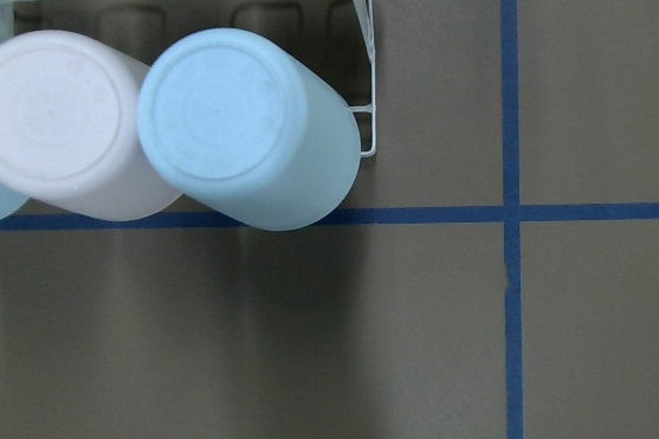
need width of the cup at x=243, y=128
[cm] 5.6 centimetres.
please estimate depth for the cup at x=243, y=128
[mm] 175 millimetres.
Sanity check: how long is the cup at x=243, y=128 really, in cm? 8.7 centimetres.
